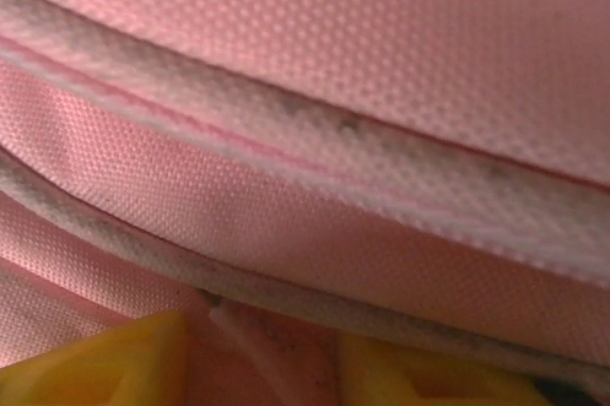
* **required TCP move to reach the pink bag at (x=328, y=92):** 6 mm right, then 55 mm up, then 19 mm back
